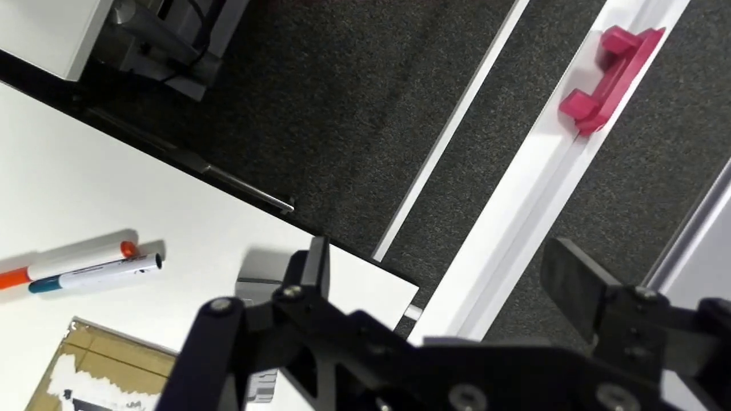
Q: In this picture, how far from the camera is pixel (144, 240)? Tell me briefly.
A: Roughly 41.1cm.
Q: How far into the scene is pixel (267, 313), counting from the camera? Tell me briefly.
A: Maybe 11.3cm.
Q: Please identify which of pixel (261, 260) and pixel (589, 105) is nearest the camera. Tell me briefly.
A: Should be pixel (261, 260).
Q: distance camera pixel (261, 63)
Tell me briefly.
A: 103.0cm from the camera.
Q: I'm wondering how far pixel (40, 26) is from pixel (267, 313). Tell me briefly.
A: Straight line: 41.4cm.
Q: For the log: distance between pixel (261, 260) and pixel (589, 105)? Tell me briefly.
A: Close to 44.5cm.
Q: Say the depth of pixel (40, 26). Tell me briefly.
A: 37.1cm from the camera.
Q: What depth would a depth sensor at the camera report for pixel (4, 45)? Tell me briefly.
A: Estimated at 36.7cm.
